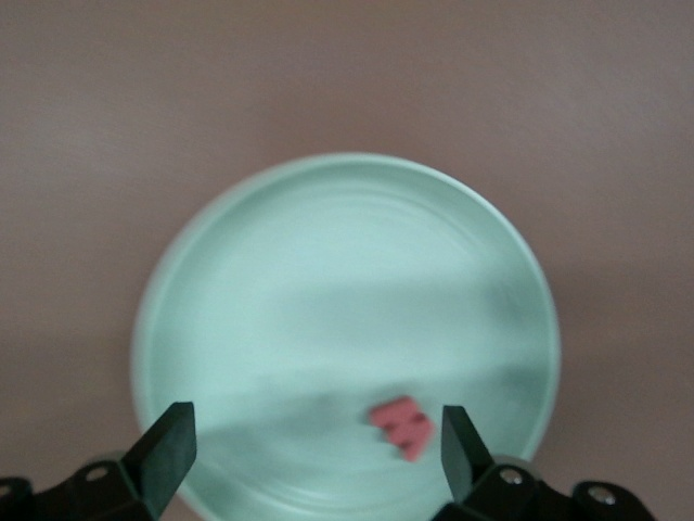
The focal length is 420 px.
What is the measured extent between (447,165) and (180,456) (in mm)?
174

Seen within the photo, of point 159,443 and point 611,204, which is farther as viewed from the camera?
point 611,204

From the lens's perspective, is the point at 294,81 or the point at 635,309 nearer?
the point at 294,81

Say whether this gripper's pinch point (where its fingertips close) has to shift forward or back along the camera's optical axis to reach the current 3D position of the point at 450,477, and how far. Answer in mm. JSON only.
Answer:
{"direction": "back", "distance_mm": 30}

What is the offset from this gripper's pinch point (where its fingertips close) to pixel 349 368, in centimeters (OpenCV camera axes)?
(1.1, -0.5, 5.3)

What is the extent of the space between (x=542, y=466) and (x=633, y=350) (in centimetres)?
8.4

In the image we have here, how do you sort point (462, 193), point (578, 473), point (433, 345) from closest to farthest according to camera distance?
point (462, 193) < point (433, 345) < point (578, 473)

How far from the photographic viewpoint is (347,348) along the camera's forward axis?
0.215m

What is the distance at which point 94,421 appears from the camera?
213 mm

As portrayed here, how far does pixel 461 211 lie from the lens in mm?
200

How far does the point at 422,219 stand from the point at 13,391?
8.70 inches

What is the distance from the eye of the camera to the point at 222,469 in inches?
8.22

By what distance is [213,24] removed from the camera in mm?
199

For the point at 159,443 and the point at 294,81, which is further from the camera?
the point at 294,81

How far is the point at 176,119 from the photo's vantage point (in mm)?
202

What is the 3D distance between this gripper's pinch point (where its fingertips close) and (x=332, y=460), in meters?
0.073

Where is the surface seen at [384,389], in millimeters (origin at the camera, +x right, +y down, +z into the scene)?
(18, 66, 219)

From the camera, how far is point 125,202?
0.204 meters

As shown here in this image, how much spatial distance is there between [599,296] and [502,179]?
86 mm

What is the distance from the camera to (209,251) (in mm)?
195

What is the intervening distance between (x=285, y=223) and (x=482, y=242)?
0.096 meters

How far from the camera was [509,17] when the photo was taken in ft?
0.694

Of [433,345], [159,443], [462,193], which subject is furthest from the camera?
[433,345]

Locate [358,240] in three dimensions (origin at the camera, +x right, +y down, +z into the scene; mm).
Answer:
(4, -11, 208)

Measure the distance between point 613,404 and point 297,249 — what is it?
0.198 metres

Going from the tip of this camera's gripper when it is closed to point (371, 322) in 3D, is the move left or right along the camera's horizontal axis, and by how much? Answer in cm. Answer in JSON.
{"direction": "right", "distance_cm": 2.2}

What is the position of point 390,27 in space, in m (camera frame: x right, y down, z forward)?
(0.020, -0.116, 0.207)
